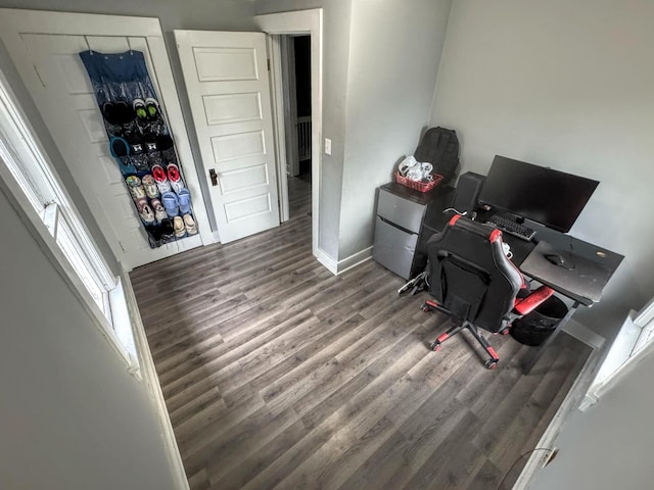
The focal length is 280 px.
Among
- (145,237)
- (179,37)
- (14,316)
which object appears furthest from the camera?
(145,237)

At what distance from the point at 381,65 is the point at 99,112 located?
2.10 metres

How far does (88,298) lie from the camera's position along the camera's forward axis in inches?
48.3

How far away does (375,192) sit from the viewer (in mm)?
2604

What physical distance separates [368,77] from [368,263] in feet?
5.47

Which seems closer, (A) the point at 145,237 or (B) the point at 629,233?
(B) the point at 629,233

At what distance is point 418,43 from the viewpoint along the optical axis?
7.04 feet

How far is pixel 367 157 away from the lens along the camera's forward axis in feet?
7.70

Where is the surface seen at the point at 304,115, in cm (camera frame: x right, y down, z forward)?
(-37, -209, 460)

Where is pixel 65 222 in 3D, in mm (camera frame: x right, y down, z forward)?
(-1619, -143, 1764)

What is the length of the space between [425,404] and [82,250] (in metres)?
2.42

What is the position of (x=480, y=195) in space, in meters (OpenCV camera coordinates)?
(1.20, -0.39, 2.22)

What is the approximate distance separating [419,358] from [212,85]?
2.72 metres

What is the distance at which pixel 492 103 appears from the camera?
2.20m

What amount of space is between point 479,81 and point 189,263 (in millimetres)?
3019

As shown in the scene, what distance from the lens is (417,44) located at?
84.4 inches

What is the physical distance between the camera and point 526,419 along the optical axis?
1.70m

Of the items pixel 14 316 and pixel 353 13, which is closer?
pixel 14 316

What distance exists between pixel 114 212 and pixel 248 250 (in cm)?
121

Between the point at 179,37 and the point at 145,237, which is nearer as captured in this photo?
the point at 179,37

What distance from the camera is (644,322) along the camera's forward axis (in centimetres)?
172

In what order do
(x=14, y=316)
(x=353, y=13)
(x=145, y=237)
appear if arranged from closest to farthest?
(x=14, y=316) < (x=353, y=13) < (x=145, y=237)

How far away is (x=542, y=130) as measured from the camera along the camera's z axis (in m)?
2.00
